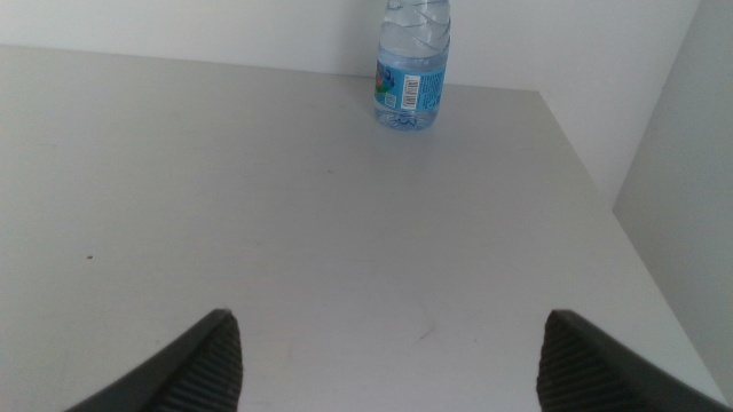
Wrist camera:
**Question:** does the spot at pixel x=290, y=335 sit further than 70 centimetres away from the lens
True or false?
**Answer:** false

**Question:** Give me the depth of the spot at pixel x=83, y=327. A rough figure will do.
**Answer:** About 30 centimetres from the camera.

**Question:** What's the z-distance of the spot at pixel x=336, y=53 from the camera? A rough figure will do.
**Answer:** Roughly 62 centimetres.

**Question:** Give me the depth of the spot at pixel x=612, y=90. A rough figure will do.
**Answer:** 64 centimetres, roughly.

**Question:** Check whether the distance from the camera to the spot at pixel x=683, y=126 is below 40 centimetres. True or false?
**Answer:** false

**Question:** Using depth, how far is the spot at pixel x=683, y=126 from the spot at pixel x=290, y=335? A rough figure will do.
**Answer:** I'd say 52 centimetres.

